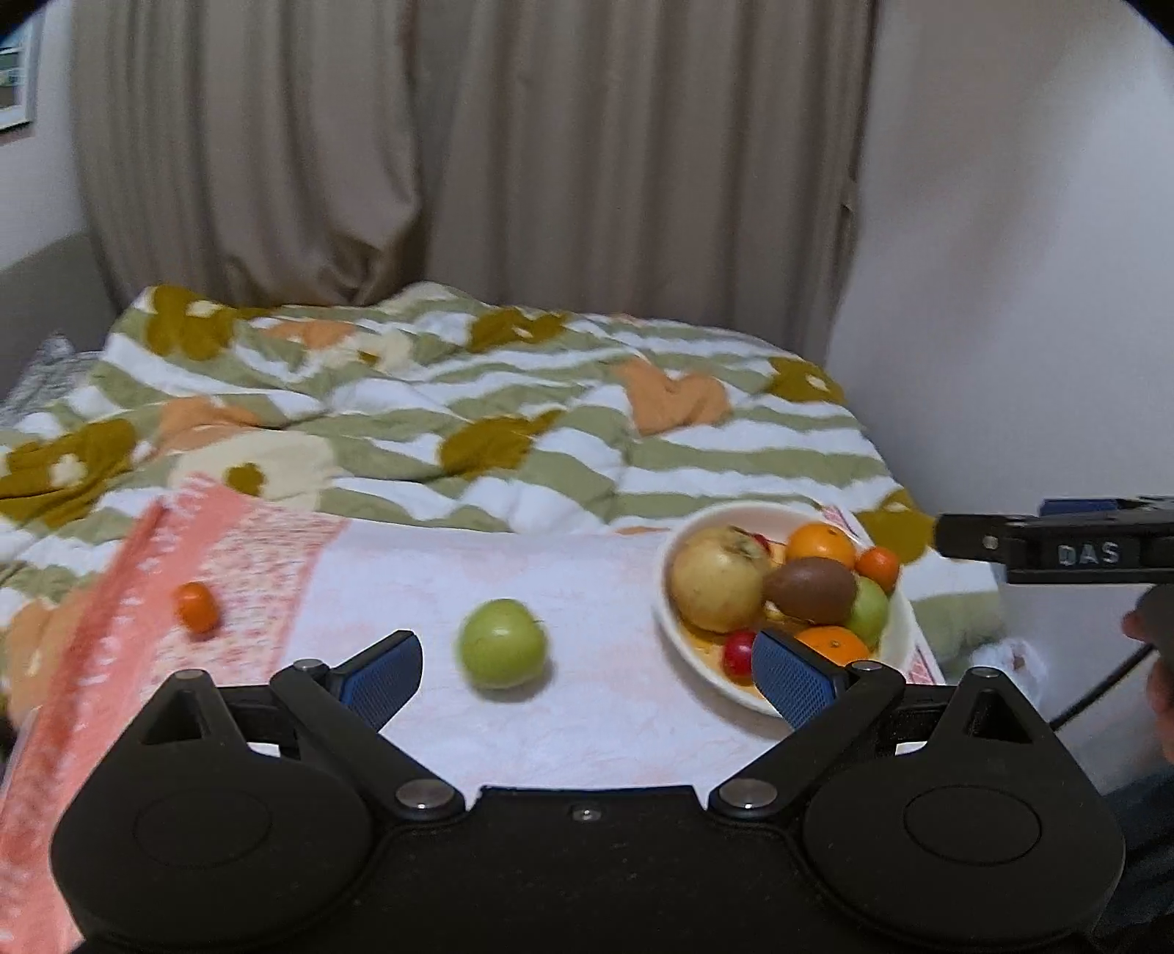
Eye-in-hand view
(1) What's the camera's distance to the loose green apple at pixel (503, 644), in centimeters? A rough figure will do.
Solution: 31 cm.
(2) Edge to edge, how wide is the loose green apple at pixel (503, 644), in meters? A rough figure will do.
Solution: 0.06 m.
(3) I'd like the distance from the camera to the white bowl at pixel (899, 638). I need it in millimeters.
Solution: 345 mm.
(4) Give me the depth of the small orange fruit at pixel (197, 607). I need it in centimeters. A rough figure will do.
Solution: 31 cm.
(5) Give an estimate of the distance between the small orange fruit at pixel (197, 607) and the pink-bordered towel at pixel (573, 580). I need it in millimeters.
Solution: 281 mm.
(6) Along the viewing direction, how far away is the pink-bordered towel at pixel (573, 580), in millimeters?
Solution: 402 mm.
